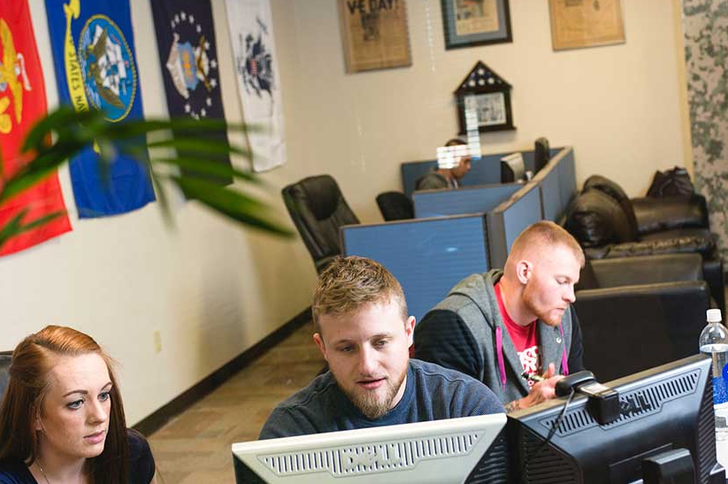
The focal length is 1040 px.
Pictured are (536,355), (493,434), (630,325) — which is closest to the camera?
(493,434)

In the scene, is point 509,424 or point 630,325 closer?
point 509,424

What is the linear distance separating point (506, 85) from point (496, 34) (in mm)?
335

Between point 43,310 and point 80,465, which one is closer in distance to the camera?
point 80,465

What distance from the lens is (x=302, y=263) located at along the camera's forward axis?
696 cm

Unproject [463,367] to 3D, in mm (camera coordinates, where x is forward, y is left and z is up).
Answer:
(2578, -247, -313)

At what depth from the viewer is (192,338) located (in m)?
5.50

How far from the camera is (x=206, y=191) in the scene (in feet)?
2.53

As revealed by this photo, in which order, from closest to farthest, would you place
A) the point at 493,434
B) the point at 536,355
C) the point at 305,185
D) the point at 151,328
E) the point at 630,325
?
the point at 493,434 < the point at 536,355 < the point at 630,325 < the point at 151,328 < the point at 305,185

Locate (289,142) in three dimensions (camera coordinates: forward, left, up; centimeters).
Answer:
(683, 49, 65)

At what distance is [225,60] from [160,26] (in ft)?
2.81

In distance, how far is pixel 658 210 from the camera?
6.48 meters

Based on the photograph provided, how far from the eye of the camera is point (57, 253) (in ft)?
14.1

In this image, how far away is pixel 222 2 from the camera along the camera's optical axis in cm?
628

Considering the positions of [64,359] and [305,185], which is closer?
[64,359]

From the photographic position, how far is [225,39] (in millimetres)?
6275

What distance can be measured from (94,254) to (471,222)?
1.66 meters

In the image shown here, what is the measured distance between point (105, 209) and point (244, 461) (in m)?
3.48

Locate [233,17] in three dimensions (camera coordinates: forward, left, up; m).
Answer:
(6.31, 0.79, 1.35)

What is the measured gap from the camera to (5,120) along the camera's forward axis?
155 inches

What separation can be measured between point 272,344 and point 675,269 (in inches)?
108

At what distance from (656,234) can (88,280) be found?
11.4ft

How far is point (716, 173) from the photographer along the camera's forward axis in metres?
6.84
